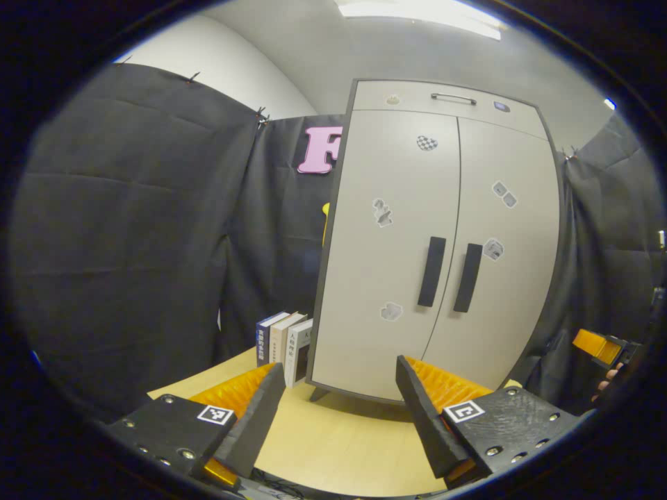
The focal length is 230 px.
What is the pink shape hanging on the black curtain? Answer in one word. Letter
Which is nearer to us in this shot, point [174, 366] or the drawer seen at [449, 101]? the drawer seen at [449, 101]
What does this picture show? Your two gripper fingers are in front of a light grey cabinet with stickers on it, standing on a wooden surface beside some books, with black curtains behind.
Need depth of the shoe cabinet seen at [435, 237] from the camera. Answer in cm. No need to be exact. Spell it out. thirty-eight centimetres
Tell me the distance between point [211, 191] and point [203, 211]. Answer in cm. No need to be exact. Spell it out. thirteen centimetres
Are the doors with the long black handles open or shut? Shut
